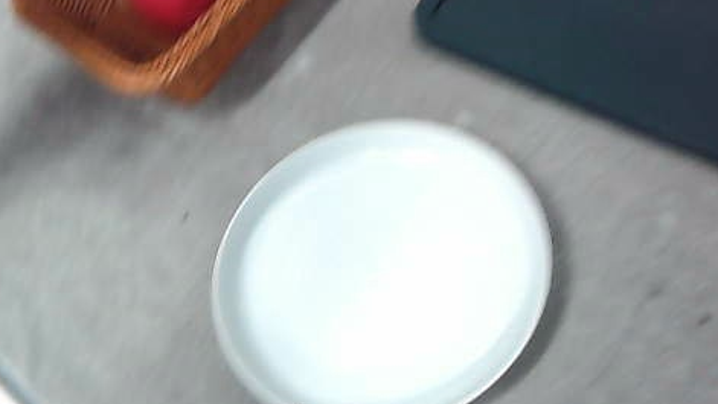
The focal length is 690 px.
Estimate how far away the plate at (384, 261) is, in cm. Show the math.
Real span ≈ 18.7 cm
Opposite edges: (259, 399), (502, 155)
Apparent span = √((502 − 259)² + (399 − 155)²) = 344 px
Distance from the camera = focal length × real span ÷ apparent span = 690 × 18.7 ÷ 344 = 37.5 cm
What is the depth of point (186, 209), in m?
0.457
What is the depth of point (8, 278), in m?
0.487
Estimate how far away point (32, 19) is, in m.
0.501
